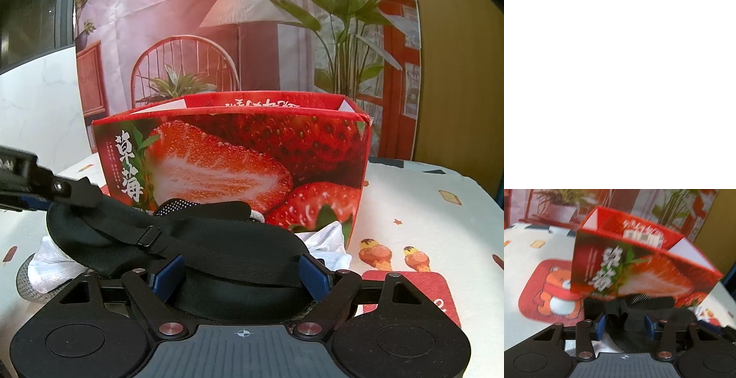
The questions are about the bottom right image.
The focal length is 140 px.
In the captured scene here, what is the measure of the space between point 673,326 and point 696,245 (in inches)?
30.35

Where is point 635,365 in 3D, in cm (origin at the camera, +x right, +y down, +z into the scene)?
(0.7, 3.7, 5.4)

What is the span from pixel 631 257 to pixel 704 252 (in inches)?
27.26

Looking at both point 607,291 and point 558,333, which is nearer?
point 558,333

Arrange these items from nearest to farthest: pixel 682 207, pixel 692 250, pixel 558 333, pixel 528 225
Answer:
pixel 558 333 < pixel 692 250 < pixel 528 225 < pixel 682 207

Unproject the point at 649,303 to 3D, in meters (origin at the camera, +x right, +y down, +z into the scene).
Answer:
(0.054, 0.037, 0.248)

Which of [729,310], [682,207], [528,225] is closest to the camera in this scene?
[729,310]

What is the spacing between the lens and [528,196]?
45.7 cm

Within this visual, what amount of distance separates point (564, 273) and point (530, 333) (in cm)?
15.8

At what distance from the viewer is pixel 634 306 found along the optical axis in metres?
0.240

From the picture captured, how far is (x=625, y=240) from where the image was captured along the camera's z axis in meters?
0.190

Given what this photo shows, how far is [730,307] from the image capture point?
0.413 meters

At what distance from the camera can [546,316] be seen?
7.78 inches

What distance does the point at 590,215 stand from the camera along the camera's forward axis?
257mm

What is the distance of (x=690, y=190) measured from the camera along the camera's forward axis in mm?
491

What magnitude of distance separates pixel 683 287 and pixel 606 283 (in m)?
0.154

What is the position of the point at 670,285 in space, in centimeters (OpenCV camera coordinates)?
(9.7, 0.4, 24.9)

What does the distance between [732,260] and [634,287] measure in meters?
0.734

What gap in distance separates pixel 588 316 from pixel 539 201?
2.119 ft

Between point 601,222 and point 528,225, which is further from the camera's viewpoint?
point 528,225

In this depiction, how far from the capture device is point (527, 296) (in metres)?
0.210

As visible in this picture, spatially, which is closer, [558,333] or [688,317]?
[558,333]

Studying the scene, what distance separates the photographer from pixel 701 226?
0.619 metres
